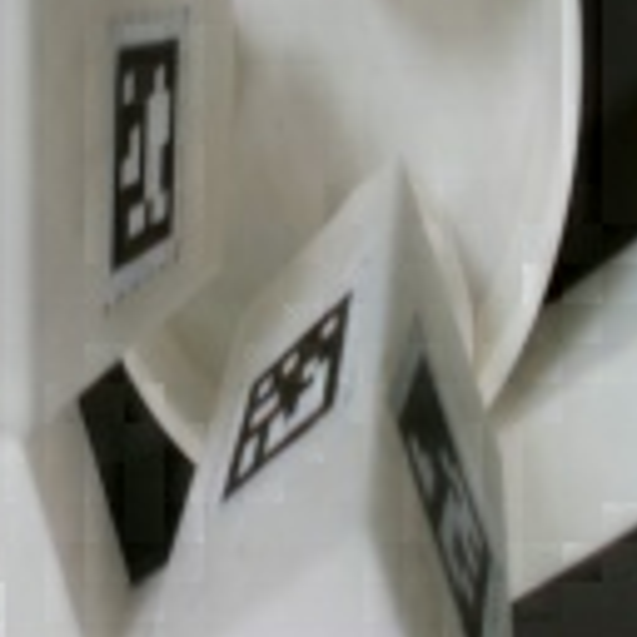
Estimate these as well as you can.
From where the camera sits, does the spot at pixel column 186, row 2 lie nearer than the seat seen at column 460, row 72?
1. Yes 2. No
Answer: 1
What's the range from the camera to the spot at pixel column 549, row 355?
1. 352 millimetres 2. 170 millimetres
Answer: 2
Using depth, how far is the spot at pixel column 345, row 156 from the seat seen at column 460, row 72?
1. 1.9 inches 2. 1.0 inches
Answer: 2
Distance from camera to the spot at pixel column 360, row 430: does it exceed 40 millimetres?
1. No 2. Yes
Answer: 2
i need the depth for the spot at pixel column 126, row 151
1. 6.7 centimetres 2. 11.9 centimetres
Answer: 2
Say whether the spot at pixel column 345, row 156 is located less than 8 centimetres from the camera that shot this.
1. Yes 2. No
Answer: 2
